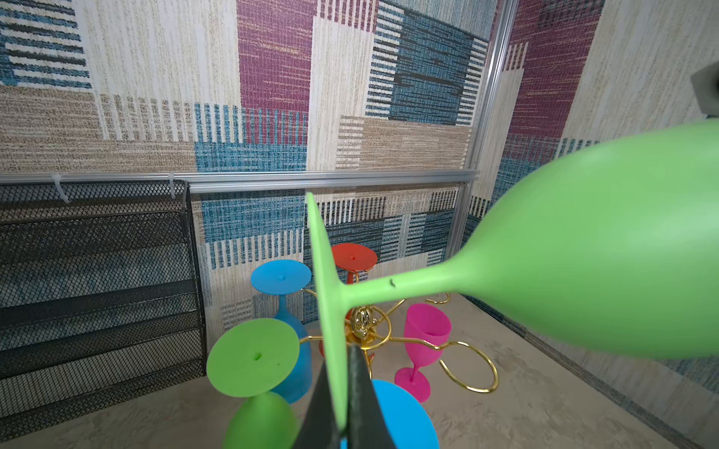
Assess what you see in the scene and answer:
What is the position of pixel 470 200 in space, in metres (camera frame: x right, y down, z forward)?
(0.426, -0.052, 0.853)

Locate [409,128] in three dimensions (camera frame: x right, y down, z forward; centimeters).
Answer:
(17.2, -22.0, 67.0)

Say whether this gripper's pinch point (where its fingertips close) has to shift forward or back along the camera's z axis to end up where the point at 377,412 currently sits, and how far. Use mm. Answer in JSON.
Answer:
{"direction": "back", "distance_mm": 31}

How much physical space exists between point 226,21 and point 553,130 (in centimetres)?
75.5

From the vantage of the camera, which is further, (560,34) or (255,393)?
(560,34)

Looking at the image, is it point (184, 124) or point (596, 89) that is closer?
point (184, 124)

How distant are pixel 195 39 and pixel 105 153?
0.719 feet

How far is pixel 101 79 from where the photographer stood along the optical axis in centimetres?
36.4

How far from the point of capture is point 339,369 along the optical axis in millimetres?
67

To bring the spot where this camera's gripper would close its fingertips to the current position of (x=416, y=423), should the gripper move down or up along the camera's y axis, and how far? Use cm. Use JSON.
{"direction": "down", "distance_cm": 8.3}

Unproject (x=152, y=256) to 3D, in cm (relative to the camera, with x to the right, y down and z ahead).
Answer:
(-36.5, 7.0, 47.8)

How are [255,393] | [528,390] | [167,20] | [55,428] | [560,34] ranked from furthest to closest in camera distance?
1. [560,34]
2. [528,390]
3. [55,428]
4. [167,20]
5. [255,393]

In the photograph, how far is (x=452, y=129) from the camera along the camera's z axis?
74.9cm

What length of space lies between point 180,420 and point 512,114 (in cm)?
101.5

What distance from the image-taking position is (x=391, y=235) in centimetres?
77.7

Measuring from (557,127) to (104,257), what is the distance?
3.302 feet

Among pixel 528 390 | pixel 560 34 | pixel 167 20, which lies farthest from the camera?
pixel 560 34

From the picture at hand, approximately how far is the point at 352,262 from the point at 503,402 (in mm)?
463

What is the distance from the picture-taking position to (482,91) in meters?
0.746

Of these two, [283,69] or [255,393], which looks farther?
[283,69]

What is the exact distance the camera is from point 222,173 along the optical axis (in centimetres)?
46.2

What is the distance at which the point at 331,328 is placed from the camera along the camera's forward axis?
70 millimetres

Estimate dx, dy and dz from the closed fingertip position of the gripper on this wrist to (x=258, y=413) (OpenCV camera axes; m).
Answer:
(-0.081, 0.124, 0.145)

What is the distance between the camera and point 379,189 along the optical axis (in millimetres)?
697

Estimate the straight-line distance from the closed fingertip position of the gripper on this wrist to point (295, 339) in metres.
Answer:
0.155

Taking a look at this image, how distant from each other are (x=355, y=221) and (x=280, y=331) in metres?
0.470

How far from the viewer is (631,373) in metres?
0.559
